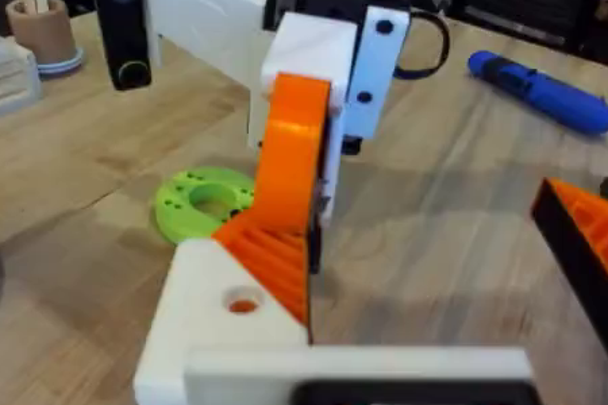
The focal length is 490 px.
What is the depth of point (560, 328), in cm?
36.6
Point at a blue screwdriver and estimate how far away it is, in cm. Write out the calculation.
Location: (583, 111)
Edges: (540, 110), (554, 78)
Apparent size = √((554 − 540)² + (110 − 78)²) = 35 px
True size ≈ 4.3 cm
Depth = focal length × true size ÷ apparent size = 490 × 4.3 ÷ 35 = 60.2 cm
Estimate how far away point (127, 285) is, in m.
0.341
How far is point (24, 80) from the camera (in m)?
0.493
